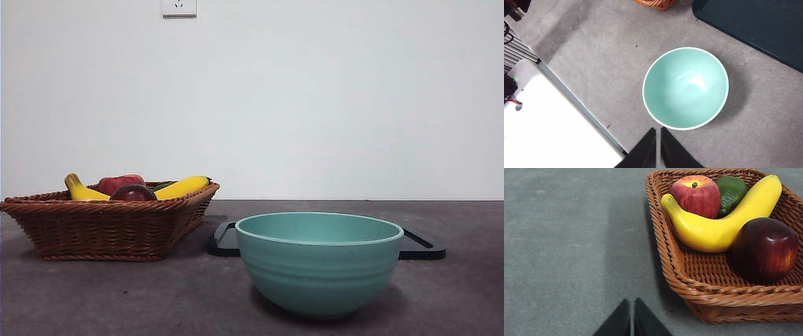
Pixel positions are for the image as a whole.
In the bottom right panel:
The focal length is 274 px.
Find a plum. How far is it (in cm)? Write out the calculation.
Position in the image: (766, 247)
Edges: (748, 279), (782, 223)
Apparent size = √((782 − 748)² + (279 − 223)²) = 66 px
True size ≈ 6.6 cm
Depth = focal length × true size / apparent size = 274 × 6.6 / 66 = 27.4 cm
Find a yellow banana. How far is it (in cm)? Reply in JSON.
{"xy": [723, 219], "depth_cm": 32.7}
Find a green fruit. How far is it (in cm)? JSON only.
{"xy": [732, 191], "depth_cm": 38.0}
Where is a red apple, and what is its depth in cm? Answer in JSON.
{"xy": [695, 195], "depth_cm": 33.7}
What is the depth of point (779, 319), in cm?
25.1
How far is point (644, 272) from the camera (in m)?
0.32
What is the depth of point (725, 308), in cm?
22.7
